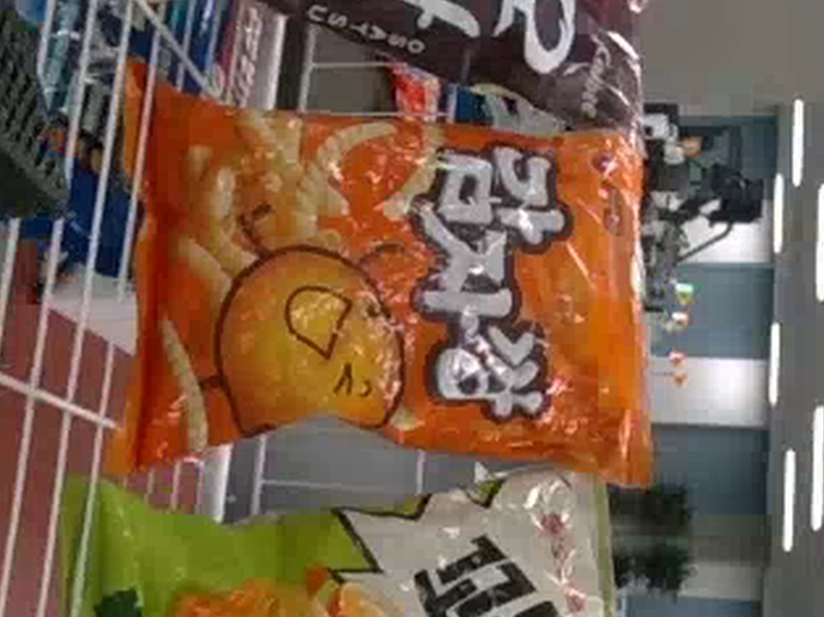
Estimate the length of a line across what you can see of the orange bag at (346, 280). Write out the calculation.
Actual span ≈ 21.4 cm
Opposite edges: (138, 276), (639, 287)
Span in the image = √((639 - 138)² + (287 - 276)²) = 501 px
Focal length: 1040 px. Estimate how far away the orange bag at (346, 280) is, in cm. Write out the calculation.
Distance = focal length × actual span / span in the image = 1040 × 21.4 / 501 = 44.4 cm
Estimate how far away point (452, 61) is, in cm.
46.6
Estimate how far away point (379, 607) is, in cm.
39.4
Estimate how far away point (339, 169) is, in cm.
41.7
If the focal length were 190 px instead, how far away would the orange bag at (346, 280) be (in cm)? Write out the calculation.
Distance = focal length × actual span / span in the image = 190 × 21.4 / 501 = 8.1 cm
